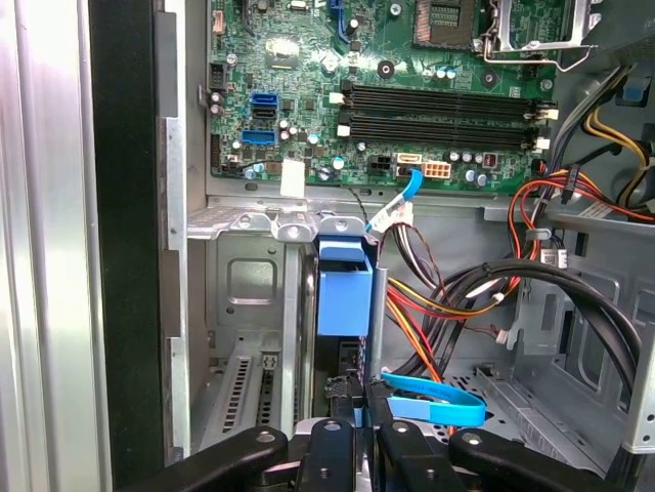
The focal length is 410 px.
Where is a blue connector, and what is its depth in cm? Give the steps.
Location: (253, 137)
Opposite edges: (241, 137), (275, 137)
Size in pixels = 275 - 241 = 34 px
True size ≈ 2.4 cm
Depth = focal length × true size / size in pixels = 410 × 2.4 / 34 = 28.9 cm
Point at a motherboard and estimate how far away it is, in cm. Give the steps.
Location: (366, 91)
Opposite edges: (208, 85), (550, 99)
Size in pixels = √((550 - 208)² + (99 - 85)²) = 342 px
True size ≈ 24.6 cm
Depth = focal length × true size / size in pixels = 410 × 24.6 / 342 = 29.5 cm
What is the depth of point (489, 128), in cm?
29.2
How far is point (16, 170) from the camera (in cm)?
29.0
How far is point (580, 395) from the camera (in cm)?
26.1
